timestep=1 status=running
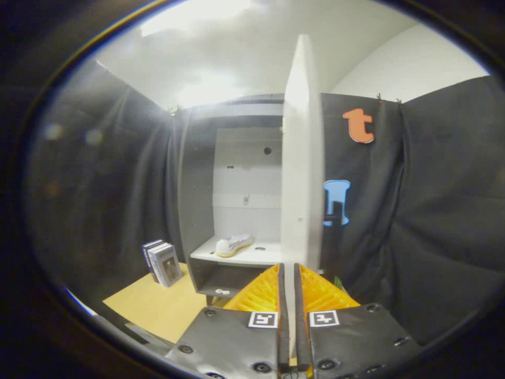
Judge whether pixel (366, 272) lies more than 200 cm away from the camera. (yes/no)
no
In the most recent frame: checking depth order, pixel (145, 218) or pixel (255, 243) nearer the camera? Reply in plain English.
Pixel (255, 243) is the nearer one.
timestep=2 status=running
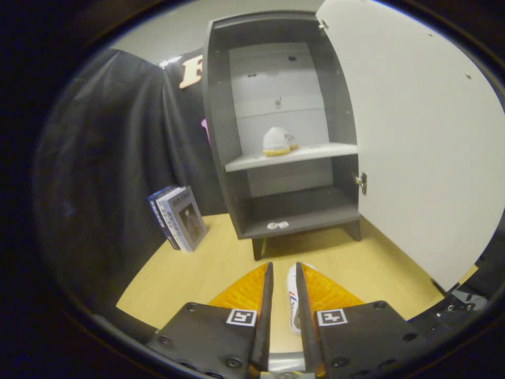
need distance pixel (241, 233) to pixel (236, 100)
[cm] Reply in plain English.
Looks like 54.3 cm.
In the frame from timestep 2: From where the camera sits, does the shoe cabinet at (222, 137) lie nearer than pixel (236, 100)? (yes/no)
yes
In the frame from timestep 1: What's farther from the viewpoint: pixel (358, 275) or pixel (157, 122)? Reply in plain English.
Pixel (157, 122), I'd say.
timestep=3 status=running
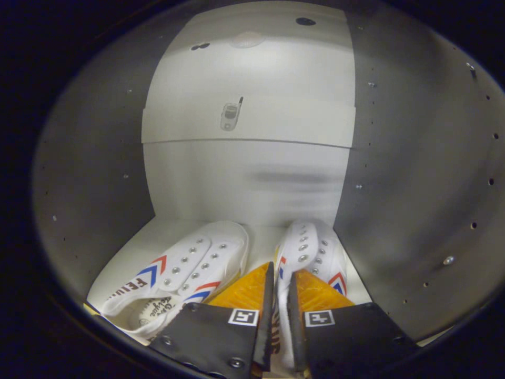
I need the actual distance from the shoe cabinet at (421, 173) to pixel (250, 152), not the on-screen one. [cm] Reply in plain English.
About 20.7 cm, straight-line.
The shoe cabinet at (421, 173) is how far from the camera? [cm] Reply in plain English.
7.6 cm or so.
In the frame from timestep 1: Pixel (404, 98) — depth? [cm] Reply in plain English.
Around 66.1 cm.
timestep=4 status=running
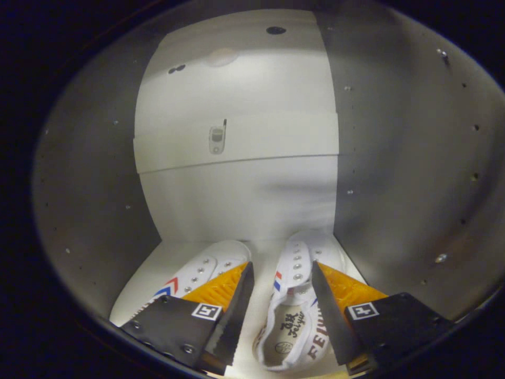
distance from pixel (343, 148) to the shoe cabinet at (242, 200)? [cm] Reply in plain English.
Roughly 17.2 cm.
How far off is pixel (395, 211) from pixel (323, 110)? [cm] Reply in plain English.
I'd say 19.0 cm.
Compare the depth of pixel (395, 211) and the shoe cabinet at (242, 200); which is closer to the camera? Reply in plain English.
That would be pixel (395, 211).
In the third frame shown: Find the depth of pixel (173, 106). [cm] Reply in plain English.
Around 22.3 cm.
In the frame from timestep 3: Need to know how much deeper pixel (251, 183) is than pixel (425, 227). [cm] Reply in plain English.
Roughly 19.1 cm.
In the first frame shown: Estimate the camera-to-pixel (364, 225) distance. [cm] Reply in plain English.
Somewhere near 82.0 cm.
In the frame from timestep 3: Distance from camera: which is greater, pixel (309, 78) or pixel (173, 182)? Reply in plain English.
Pixel (173, 182) is more distant.
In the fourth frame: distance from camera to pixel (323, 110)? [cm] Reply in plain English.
Around 21.0 cm.
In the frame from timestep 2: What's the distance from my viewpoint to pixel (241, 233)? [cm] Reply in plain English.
43.4 cm.
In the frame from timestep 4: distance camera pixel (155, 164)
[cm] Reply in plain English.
26.0 cm from the camera.
